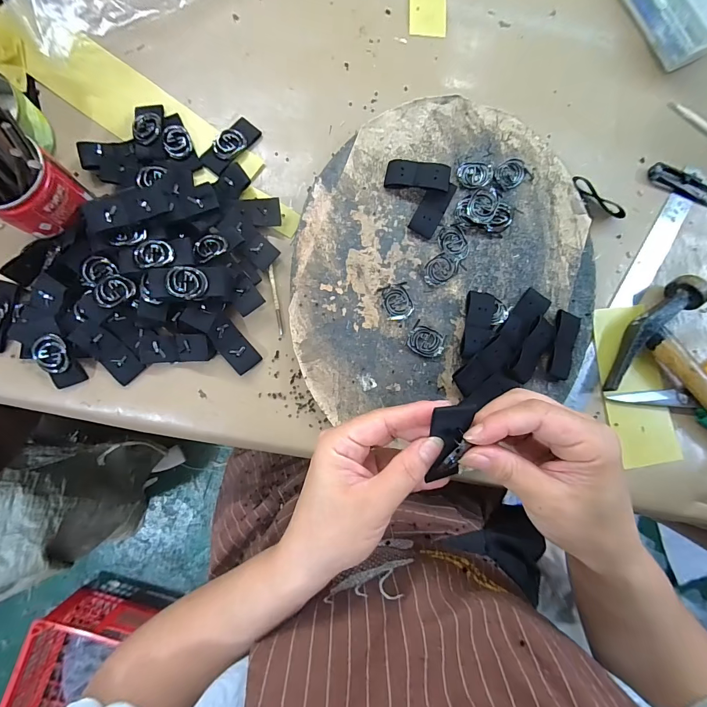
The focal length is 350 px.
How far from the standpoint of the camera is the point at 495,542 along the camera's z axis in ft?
1.26

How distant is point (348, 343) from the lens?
322 millimetres

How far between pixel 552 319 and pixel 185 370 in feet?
1.14

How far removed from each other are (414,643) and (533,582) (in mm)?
308

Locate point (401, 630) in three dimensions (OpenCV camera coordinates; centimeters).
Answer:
(2.8, 16.5, 20.9)

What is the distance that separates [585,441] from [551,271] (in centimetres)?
21.3

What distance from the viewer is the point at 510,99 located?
392mm

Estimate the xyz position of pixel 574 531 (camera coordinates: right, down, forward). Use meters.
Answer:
(0.124, 0.100, 0.198)

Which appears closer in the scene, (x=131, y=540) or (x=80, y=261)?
(x=80, y=261)

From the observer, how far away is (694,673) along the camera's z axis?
9.17 inches

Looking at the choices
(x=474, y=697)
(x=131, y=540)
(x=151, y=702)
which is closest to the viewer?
(x=474, y=697)

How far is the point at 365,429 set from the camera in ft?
0.71

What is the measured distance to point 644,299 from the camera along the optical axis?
0.37 meters

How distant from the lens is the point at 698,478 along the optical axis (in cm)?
34.6

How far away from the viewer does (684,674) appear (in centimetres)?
23.3

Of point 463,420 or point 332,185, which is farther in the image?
point 332,185

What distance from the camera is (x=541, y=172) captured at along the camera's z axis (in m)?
0.36

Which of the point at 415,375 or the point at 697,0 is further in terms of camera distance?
the point at 697,0

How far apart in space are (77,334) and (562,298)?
0.45 meters

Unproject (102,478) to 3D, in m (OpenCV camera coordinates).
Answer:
(-0.508, 0.254, 0.715)

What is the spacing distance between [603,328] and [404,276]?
0.21 meters

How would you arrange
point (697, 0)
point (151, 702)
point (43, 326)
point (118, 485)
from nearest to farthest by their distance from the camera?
point (151, 702)
point (43, 326)
point (697, 0)
point (118, 485)

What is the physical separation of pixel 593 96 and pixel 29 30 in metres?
0.57
